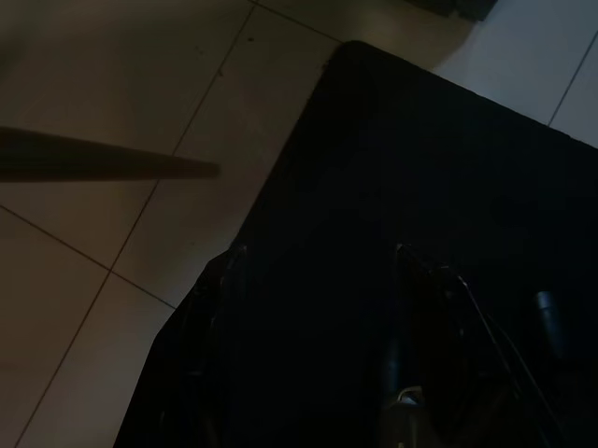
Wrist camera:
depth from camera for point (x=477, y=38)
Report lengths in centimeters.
67.5 cm
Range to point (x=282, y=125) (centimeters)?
71.3 cm
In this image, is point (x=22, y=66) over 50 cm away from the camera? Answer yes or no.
Yes
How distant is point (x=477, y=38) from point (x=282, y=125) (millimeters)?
390 mm
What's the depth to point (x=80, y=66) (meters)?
0.802 m
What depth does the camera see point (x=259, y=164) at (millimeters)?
712 mm
